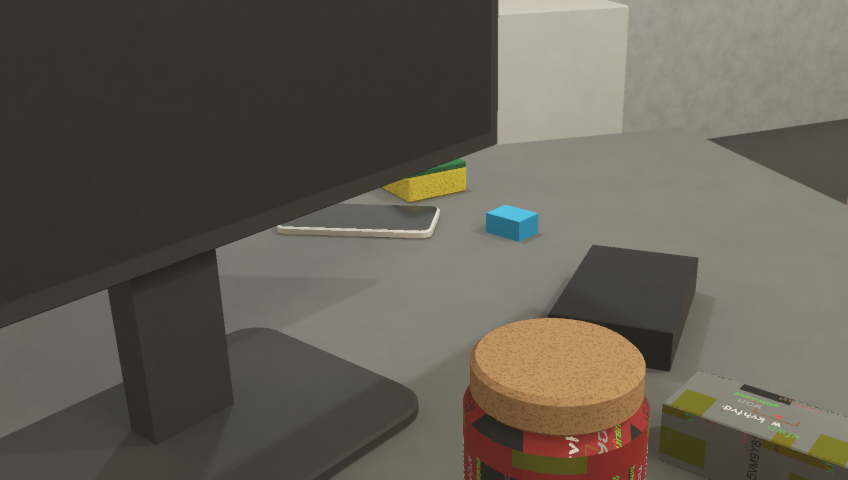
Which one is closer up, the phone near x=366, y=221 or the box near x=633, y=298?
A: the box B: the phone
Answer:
A
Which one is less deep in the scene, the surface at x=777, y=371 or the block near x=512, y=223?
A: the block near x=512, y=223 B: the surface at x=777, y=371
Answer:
B
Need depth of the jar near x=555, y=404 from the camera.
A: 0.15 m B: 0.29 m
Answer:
B
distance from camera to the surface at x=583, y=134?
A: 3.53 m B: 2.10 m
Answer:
B
